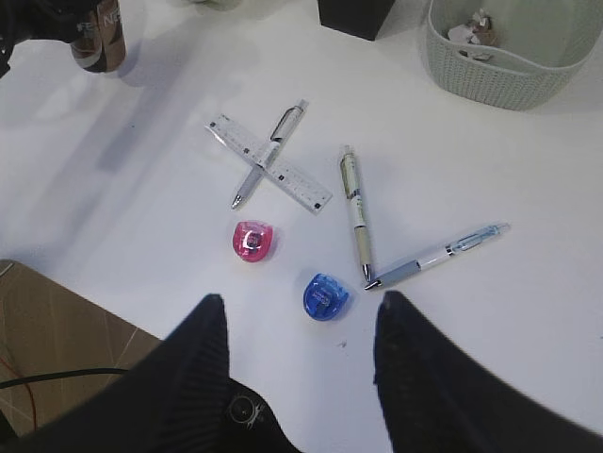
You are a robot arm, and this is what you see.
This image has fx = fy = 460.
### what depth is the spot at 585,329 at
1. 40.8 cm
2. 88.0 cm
1

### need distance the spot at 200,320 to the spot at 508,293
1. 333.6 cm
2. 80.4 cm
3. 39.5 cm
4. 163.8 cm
3

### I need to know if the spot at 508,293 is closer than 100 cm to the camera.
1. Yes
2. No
1

